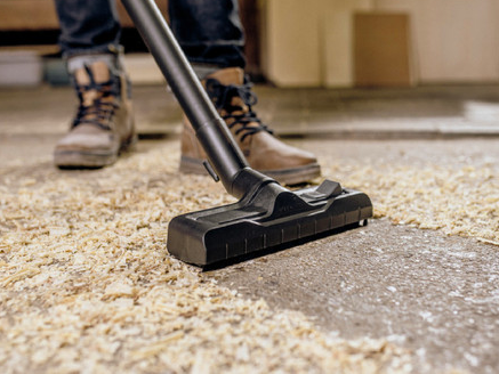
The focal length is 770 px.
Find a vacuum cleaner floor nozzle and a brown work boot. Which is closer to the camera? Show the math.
Vacuum cleaner floor nozzle: at (265, 221), depth ≈ 89.5 cm
Brown work boot: at (247, 133), depth ≈ 123.5 cm
Compare the depths: 89.5 < 123.5
Closer to the camera: vacuum cleaner floor nozzle
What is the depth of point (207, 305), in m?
0.816
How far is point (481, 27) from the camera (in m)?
3.014
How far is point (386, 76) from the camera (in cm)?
286.1
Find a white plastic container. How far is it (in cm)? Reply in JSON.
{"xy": [1, 67], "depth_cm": 308.4}
